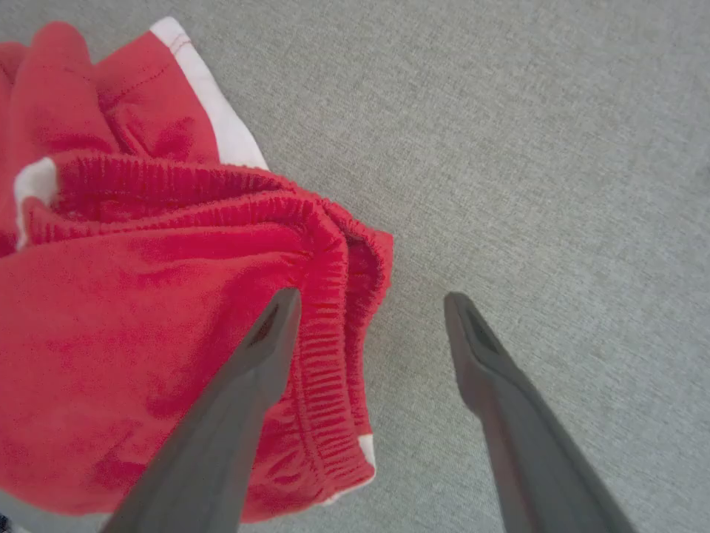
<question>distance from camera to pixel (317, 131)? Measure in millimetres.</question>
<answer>158 mm</answer>
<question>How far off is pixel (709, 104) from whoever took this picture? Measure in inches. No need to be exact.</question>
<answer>6 in</answer>
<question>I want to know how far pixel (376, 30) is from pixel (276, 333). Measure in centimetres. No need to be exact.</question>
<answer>14 cm</answer>
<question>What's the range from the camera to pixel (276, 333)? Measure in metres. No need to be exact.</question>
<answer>0.09 m</answer>
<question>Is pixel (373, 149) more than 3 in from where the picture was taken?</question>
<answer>Yes</answer>
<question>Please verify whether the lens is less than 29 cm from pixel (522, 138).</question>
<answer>Yes</answer>
